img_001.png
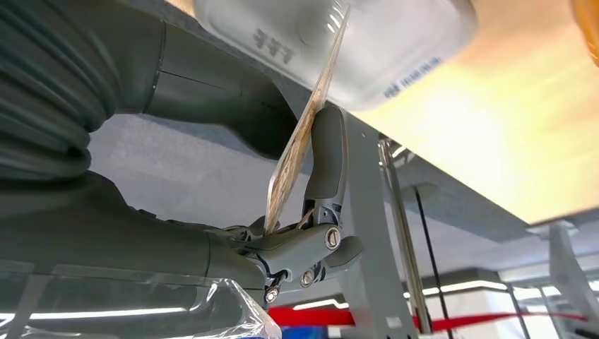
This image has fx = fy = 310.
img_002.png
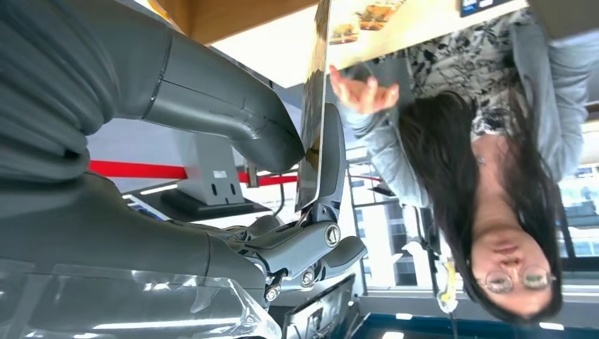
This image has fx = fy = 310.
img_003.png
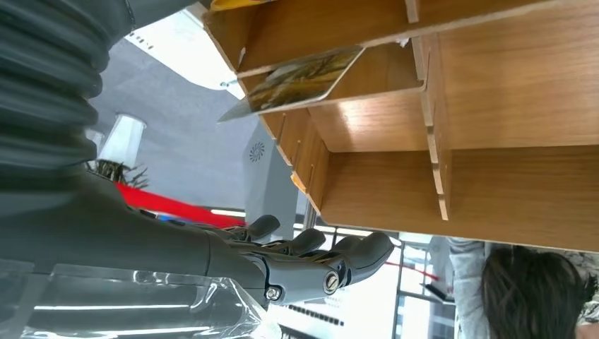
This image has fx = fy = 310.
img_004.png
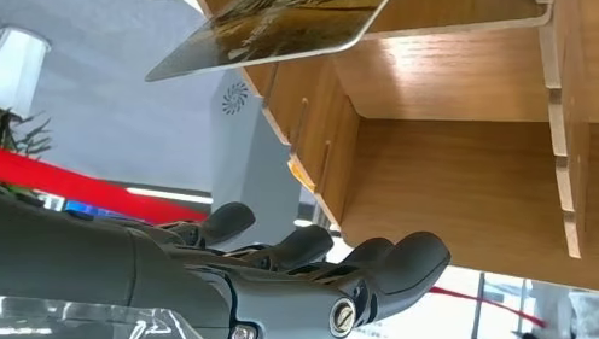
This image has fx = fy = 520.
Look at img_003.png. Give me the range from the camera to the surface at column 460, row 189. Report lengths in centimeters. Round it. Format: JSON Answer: {"value_cm": 19}
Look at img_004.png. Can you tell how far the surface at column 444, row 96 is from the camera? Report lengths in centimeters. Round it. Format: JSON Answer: {"value_cm": 20}
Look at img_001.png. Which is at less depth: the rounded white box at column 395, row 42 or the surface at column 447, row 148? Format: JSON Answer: {"value": "rounded white box at column 395, row 42"}
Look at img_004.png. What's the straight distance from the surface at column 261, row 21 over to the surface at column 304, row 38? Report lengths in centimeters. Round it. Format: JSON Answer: {"value_cm": 2}
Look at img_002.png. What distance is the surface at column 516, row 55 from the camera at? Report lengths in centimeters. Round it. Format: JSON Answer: {"value_cm": 60}
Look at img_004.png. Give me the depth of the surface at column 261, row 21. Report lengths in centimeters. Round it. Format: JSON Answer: {"value_cm": 11}
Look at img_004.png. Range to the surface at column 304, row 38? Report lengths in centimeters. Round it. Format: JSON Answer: {"value_cm": 9}
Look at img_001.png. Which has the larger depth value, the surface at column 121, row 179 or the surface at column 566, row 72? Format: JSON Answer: {"value": "surface at column 121, row 179"}
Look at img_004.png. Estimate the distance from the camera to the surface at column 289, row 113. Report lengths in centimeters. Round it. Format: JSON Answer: {"value_cm": 19}
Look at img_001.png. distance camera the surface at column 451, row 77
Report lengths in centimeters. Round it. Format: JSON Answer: {"value_cm": 21}
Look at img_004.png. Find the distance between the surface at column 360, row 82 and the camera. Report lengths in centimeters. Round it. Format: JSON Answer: {"value_cm": 22}
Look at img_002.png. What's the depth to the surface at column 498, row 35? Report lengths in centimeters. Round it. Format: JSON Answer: {"value_cm": 61}
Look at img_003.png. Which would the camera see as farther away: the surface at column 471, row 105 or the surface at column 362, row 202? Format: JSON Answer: {"value": "surface at column 362, row 202"}
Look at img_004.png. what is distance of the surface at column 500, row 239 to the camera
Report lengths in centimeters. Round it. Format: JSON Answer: {"value_cm": 19}
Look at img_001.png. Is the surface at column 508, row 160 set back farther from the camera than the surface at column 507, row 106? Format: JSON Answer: {"value": true}
